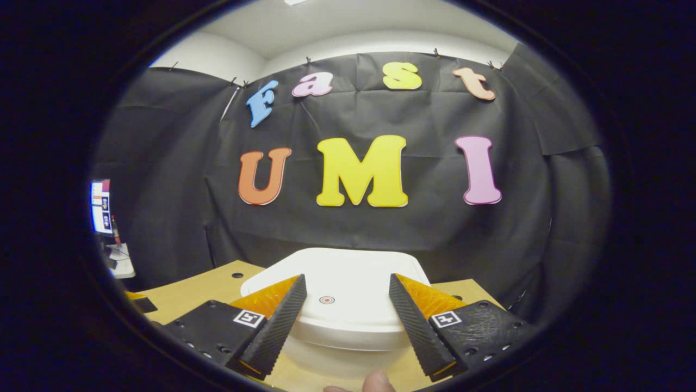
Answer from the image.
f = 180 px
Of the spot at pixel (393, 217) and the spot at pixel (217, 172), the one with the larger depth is the spot at pixel (217, 172).
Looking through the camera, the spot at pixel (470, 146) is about 51 centimeters away.
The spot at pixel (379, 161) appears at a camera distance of 63 centimeters.
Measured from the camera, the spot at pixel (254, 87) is 80 centimeters away.
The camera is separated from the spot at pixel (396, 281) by 14 centimeters.
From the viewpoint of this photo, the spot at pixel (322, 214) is 69 centimeters away.
